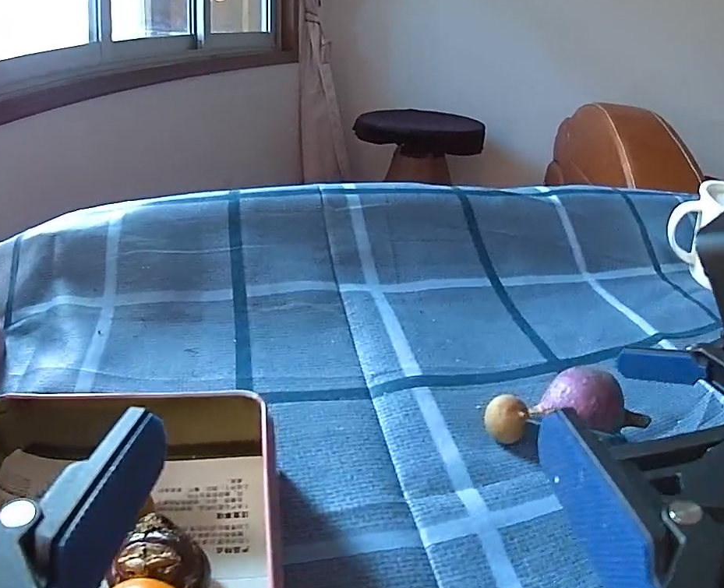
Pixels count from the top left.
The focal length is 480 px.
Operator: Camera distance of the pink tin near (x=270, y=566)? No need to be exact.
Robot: 14 cm
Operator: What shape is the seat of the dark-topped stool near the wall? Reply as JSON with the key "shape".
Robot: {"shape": "round"}
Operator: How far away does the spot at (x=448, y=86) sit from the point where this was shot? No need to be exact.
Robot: 229 cm
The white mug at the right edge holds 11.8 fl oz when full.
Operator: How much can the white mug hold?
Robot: 11.8 fl oz
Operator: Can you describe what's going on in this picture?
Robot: Robot grippers with blue pads reach in over a table covered by a blue-grey checked cloth. An open tin with some items inside is at the lower left, while a purple, bulb-shaped object and a small tan ball lie on the right, with a white mug at the edge. Behind the table are a window, a curtain, a stool and a brown leather-like seat.
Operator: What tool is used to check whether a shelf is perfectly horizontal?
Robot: a spirit level
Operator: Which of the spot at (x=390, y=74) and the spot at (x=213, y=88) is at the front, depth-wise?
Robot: the spot at (x=213, y=88)
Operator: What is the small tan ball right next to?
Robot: the purple bulb-shaped object
